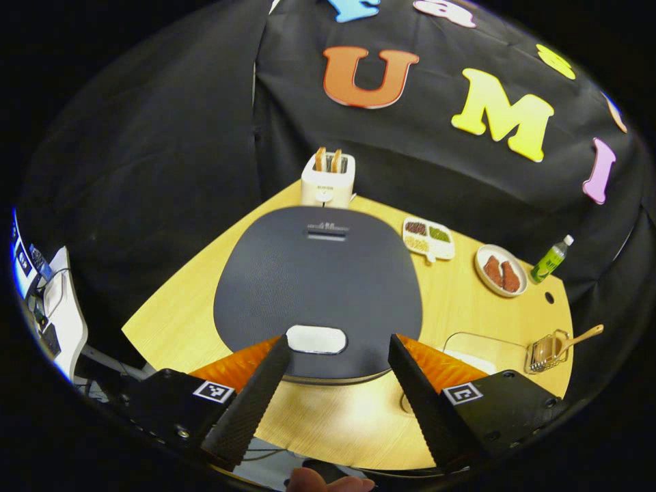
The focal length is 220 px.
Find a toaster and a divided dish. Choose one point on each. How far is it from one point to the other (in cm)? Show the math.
Toaster: at (328, 181), depth ≈ 43.4 cm
Divided dish: at (430, 237), depth ≈ 58.4 cm
Difference in the image plane ≈ 29.8 cm
Depth difference = 58.4 - 43.4 = 15.0 cm
Straight-line distance = √(difference in the image plane² + depth difference²) = √(29.8² + 15.0²) = 33.4 cm
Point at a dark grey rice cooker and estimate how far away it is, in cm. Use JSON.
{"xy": [318, 280], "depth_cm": 22.6}
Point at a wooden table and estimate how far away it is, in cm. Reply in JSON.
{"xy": [184, 320], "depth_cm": 29.6}
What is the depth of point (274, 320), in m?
0.191
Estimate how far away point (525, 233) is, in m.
0.638
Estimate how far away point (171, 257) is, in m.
0.709
